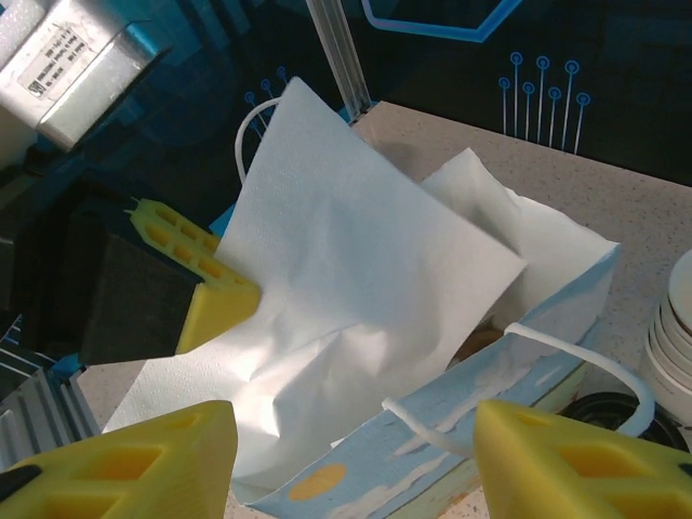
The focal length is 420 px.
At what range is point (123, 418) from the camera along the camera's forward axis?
0.660 feet

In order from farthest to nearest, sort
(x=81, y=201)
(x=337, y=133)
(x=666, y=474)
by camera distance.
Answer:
1. (x=337, y=133)
2. (x=81, y=201)
3. (x=666, y=474)

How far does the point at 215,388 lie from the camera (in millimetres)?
212

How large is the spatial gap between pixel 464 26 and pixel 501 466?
2.040 feet

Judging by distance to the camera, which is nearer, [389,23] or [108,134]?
[108,134]

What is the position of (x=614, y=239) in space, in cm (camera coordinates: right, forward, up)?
(31.3, 49.1, 2.9)

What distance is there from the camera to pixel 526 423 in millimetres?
78

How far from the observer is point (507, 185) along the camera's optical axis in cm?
58.7

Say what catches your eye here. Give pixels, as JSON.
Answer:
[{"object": "white napkin", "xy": [346, 281]}]

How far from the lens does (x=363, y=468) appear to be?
207 millimetres

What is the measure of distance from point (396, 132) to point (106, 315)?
0.658m

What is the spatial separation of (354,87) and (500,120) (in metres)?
0.307

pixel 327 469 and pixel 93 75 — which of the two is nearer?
pixel 93 75

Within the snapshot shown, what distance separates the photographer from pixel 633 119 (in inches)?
19.47

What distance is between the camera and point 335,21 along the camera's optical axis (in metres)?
0.724

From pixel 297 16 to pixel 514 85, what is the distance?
37.7cm

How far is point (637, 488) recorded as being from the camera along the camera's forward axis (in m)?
0.057

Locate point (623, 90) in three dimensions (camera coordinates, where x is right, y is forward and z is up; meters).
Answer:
(0.316, 0.479, 0.199)
